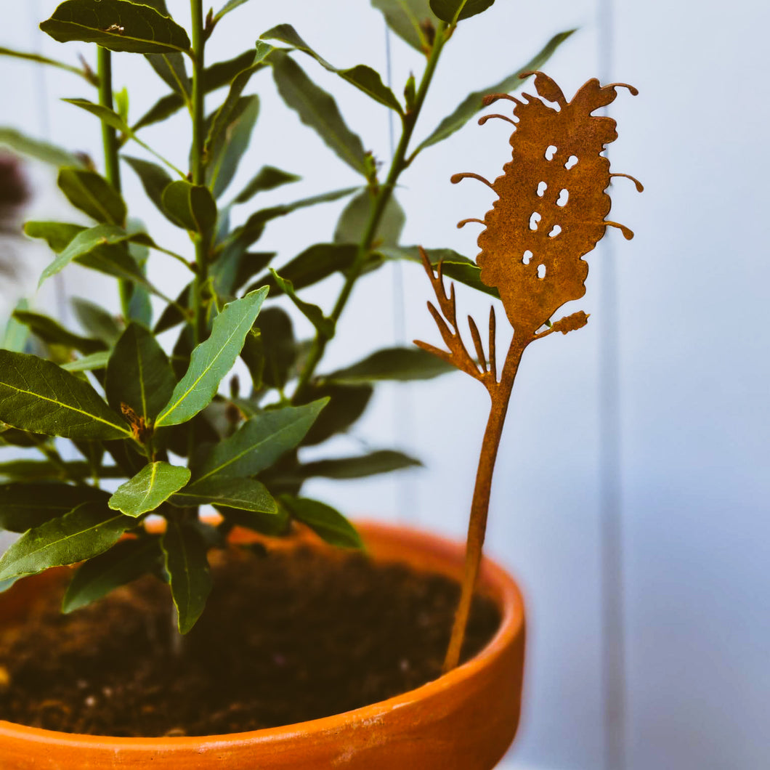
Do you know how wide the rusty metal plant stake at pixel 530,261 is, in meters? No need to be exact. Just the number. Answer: 0.06
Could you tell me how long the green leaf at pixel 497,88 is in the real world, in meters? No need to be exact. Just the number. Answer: 0.09
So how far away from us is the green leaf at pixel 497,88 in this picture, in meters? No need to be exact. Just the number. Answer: 0.51
